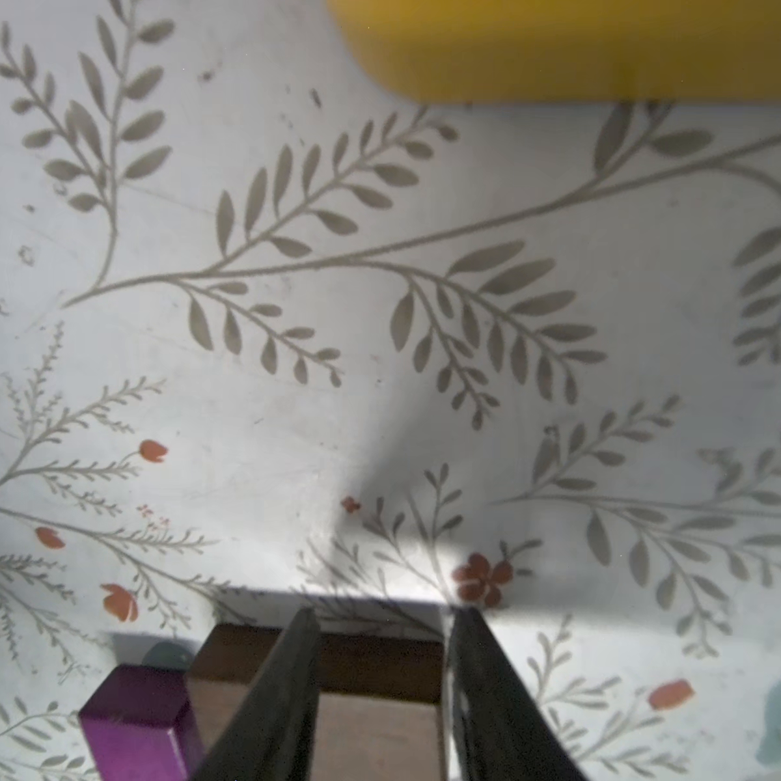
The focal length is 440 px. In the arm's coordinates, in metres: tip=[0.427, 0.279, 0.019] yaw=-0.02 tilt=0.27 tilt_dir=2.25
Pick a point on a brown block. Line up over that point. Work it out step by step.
Brown block: at (377, 727)
Where the gripper would land: (400, 607)
Offset right in the image ≈ -0.003 m
Offset up in the image ≈ -0.018 m
Image right, in the arm's axes = (cos(yaw), sin(yaw)) = (cos(-0.02), sin(-0.02)) = (1.000, -0.020)
Image up, in the arm's axes = (-sin(yaw), cos(yaw)) = (0.020, 1.000)
Move = offset right · image right + offset up · image up = -0.003 · (1.000, -0.020) + (-0.018) · (0.020, 1.000) = (-0.003, -0.018) m
New position = tip + move = (0.427, 0.279) + (-0.003, -0.018) = (0.424, 0.261) m
Distance to move = √((-0.003)² + (-0.018)²) = 0.018 m
Lined up already (within 0.02 m)? 0.018 < 0.02, so yes
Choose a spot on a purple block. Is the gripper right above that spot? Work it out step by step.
Purple block: at (138, 725)
Where the gripper would land: (400, 607)
Offset right in the image ≈ -0.063 m
Offset up in the image ≈ -0.031 m
Image right, in the arm's axes = (cos(yaw), sin(yaw)) = (cos(-0.02), sin(-0.02)) = (1.000, -0.020)
Image up, in the arm's axes = (-sin(yaw), cos(yaw)) = (0.020, 1.000)
Move = offset right · image right + offset up · image up = -0.063 · (1.000, -0.020) + (-0.031) · (0.020, 1.000) = (-0.064, -0.030) m
New position = tip + move = (0.427, 0.279) + (-0.064, -0.030) = (0.363, 0.249) m
Distance to move = √((-0.064)² + (-0.030)²) = 0.071 m
Lined up (within 0.02 m)? 0.071 ≥ 0.02, so no
